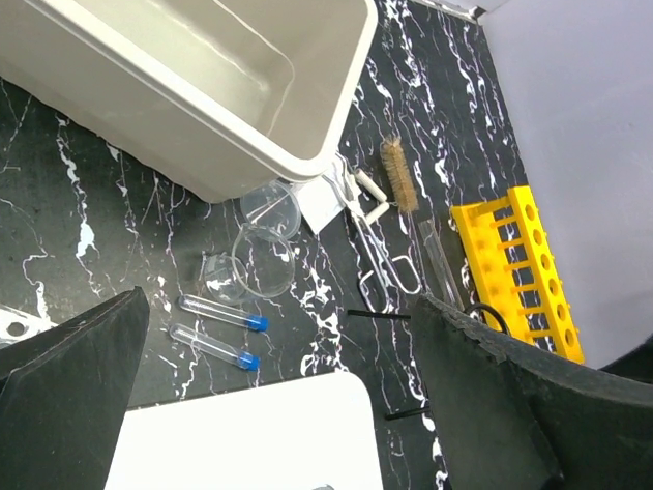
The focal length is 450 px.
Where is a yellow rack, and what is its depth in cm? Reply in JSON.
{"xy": [493, 269], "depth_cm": 61.6}
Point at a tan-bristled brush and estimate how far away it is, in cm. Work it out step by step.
Position in the image: (392, 148)
Edges: (387, 137), (410, 211)
Apparent size = √((410 − 387)² + (211 − 137)²) = 77 px
Real size ≈ 9.5 cm
Depth = focal length × real size ÷ apparent size = 450 × 9.5 ÷ 77 = 55.5 cm
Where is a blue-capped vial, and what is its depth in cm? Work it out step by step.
Position in the image: (209, 309)
Edges: (178, 299), (267, 326)
Apparent size = √((267 − 178)² + (326 − 299)²) = 93 px
Real size ≈ 8.4 cm
Depth = focal length × real size ÷ apparent size = 450 × 8.4 ÷ 93 = 40.6 cm
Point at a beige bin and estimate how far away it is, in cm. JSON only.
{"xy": [207, 76], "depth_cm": 44.8}
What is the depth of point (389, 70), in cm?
62.3
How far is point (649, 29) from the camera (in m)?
0.65
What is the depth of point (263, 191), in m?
0.45
